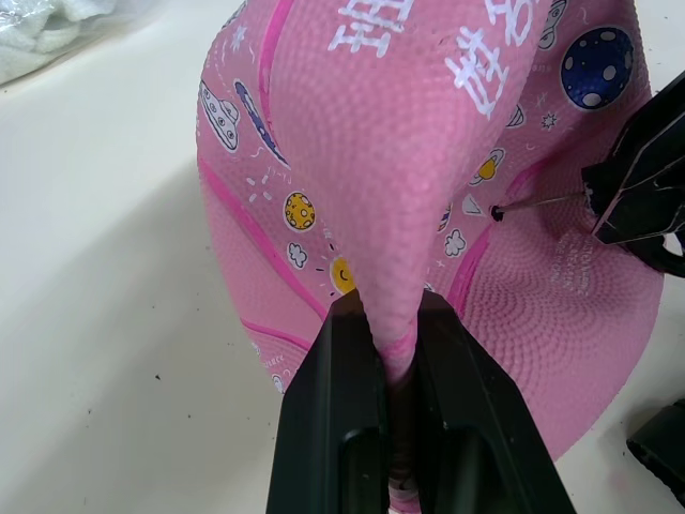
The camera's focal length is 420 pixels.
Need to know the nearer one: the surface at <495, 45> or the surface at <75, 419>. The surface at <495, 45>.
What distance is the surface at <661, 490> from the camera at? Approximately 166 millimetres.
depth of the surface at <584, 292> Approximately 134 millimetres.
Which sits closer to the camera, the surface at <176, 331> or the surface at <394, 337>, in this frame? The surface at <394, 337>.
